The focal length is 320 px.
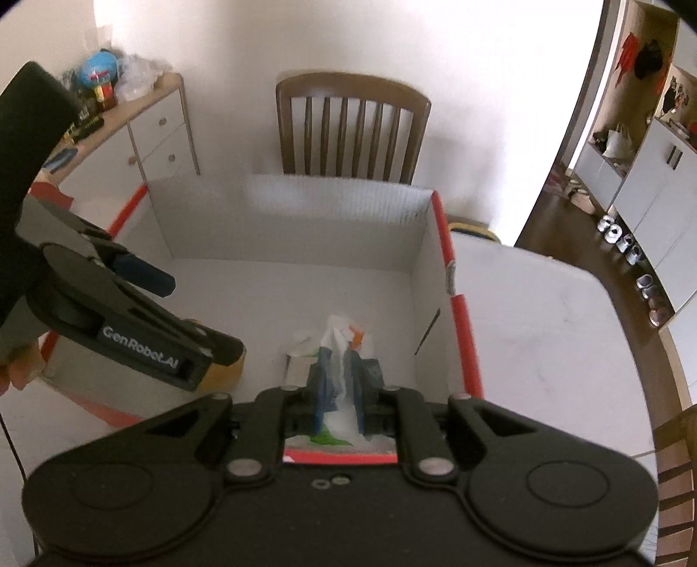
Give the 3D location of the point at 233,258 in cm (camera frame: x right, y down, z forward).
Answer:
(-11.7, -4.2, 33.6)

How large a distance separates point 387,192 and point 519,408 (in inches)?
8.95

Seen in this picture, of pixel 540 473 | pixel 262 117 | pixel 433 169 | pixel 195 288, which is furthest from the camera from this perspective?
pixel 433 169

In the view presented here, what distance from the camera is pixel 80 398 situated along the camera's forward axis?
5.28 inches

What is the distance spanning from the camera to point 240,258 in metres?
0.337

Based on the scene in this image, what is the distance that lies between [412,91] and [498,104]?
0.287m

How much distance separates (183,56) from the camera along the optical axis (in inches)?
28.46

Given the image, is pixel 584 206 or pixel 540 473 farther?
pixel 584 206

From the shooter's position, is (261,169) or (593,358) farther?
(261,169)

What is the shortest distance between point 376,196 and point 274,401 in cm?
22.0

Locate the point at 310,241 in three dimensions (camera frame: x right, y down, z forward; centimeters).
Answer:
(-3.1, -5.4, 31.4)

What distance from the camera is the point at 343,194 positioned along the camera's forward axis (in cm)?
26.9

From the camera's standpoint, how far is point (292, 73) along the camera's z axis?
79.4 centimetres

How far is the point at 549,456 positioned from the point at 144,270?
247 millimetres

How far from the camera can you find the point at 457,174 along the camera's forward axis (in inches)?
39.98

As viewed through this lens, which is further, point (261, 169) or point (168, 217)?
point (261, 169)

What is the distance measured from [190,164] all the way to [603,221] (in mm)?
2501

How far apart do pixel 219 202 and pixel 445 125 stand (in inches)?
34.15

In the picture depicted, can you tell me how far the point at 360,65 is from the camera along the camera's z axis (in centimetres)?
75.8

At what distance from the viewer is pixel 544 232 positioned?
1.679 meters

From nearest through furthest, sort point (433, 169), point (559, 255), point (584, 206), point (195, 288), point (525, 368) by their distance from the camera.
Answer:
point (525, 368) < point (195, 288) < point (433, 169) < point (559, 255) < point (584, 206)

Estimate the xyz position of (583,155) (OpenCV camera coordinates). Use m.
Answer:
(2.007, -1.176, 1.953)

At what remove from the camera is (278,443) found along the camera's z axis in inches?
2.59
